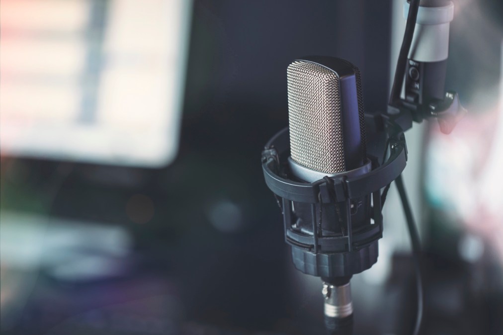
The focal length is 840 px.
(1) Check whether the width of the silver microphone head located at (x=325, y=116) is under 6cm.
Solution: Yes
(2) Check whether the width of the black plastic housing located at (x=333, y=194) is under 20cm.
Solution: Yes
(3) Which is larger in absolute terms, the silver microphone head located at (x=325, y=116) or the black plastic housing located at (x=333, y=194)?
Solution: The black plastic housing
(4) real length of the condenser microphone located at (x=330, y=178)? (Unit: centimetres)
Solution: About 18.0cm
(5) camera to the condenser microphone located at (x=330, y=178) distance pls
(Unit: centimetres)
Solution: About 53.0cm
